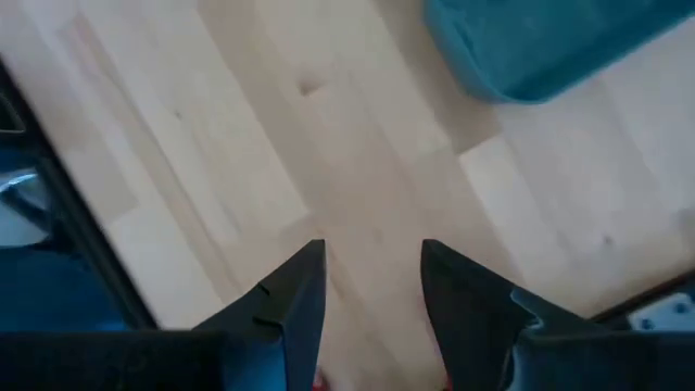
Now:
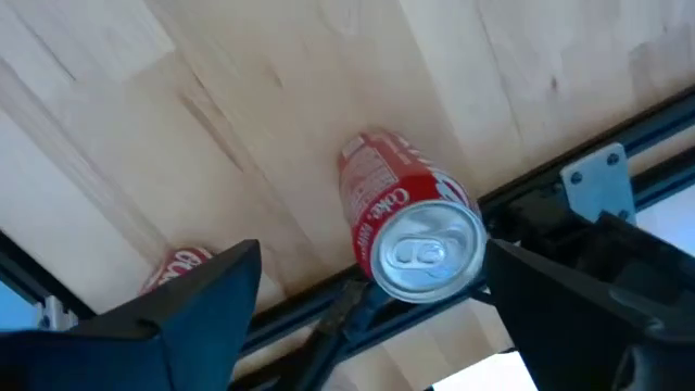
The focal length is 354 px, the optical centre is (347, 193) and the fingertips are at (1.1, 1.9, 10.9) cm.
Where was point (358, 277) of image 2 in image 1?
out of view
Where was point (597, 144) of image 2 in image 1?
[660, 294]
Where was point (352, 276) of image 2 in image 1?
out of view
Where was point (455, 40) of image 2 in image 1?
[516, 206]
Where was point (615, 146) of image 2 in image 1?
[680, 296]
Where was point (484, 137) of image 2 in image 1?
[548, 280]
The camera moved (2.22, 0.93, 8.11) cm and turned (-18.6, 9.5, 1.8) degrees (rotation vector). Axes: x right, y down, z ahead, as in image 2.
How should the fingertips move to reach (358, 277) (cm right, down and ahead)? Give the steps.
Same point in image 1: out of view, so can't triangulate
Depth ≈ 29.6 cm
Right of the camera = (x − centre x) × depth ÷ focal length = (358 − 347) × 29.6 ÷ 354 = 0.9 cm
Down from the camera = (y − centre y) × depth ÷ focal length = (277 − 193) × 29.6 ÷ 354 = 7.0 cm
From the fingertips = (right, down, depth) − fingertips = (0.9, 7.0, 29.6) − (1.1, 1.9, 10.9) = (-0.2, 5.1, 18.7) cm
Between the fingers? no
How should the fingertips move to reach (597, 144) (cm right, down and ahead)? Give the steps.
Same point in image 1: (660, 294)
Lens distortion: small
Without the rotation = (660, 294) rotated by (18.6, -9.5, -1.8) degrees = (562, 164)
Disparity in x = 562 − 597 = -35 px
Pixels from centre = 562 − 347 = 215 px
Depth = (focal length × move right − pixels from centre × move ahead) ÷ disparity = (354 × 2.22 − 215 × 8.11) ÷ (-35) = (785.88 − 1743.65) ÷ (-35) = -957.77 ÷ (-35) = 27.4 cm
Right of the camera ≈ 19.7 cm
Down from the camera ≈ -3.8 cm
From the fingertips = (right, down, depth) − fingertips = (19.7, -3.8, 27.4) − (1.1, 1.9, 10.9) = (18.6, -5.7, 16.5) cm
Between the fingers? no
